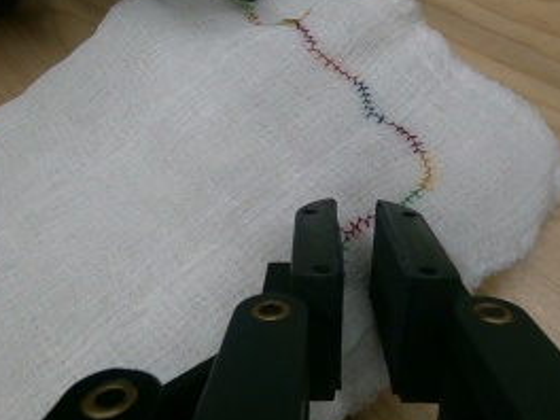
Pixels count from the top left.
**Compute the depth of the spot at (550, 1) in camera coordinates. Give it in inches. Use a full sentence.**
The spot at (550, 1) appears at a camera distance of 5.9 inches.

**How far away from the viewer does the spot at (228, 232) sit? Give it in inches. Use a full sentence.**
The range from the camera to the spot at (228, 232) is 4.4 inches.

**Taking 3.1 inches as the threshold, is the spot at (109, 43) beyond it from the camera?**
yes

